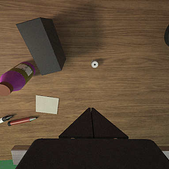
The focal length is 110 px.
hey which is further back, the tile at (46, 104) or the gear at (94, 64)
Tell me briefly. That's the tile.
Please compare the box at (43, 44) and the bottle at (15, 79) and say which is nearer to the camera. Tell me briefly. The box, by the look of it.
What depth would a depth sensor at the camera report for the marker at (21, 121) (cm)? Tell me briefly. Maybe 42.8 cm.
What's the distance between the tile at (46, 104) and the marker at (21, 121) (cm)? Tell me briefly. Roughly 12.6 cm.
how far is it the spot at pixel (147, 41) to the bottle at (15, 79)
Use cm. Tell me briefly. My estimate is 37.4 cm.
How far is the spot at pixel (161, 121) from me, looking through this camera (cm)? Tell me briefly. I'd say 49.1 cm.
